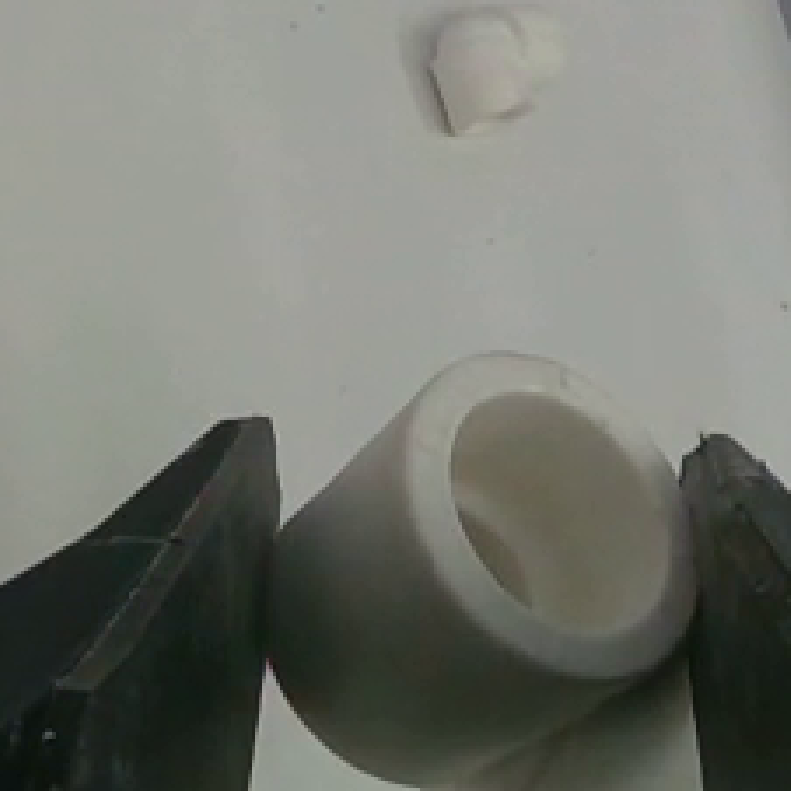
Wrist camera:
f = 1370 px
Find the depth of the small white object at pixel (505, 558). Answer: 143 millimeters
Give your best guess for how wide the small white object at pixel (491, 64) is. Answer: 50 millimeters
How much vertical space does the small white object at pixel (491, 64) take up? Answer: 36 millimeters
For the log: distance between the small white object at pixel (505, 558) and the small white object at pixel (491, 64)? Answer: 407 millimeters
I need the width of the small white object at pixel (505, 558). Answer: 31 millimeters
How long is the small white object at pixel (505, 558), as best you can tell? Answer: 44 millimeters
